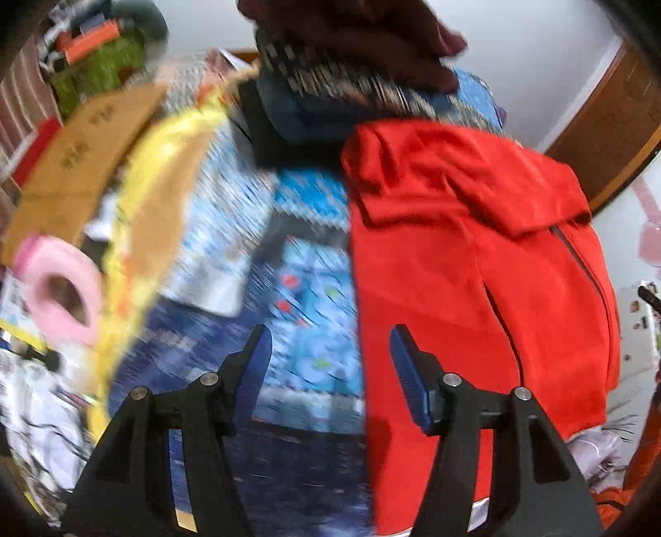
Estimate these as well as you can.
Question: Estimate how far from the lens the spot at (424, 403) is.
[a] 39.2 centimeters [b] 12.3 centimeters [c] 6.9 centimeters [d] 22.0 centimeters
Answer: [c]

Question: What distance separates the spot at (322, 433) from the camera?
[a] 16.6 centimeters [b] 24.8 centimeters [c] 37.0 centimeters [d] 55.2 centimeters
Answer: [a]

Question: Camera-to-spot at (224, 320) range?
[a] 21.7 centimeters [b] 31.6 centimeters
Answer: [a]

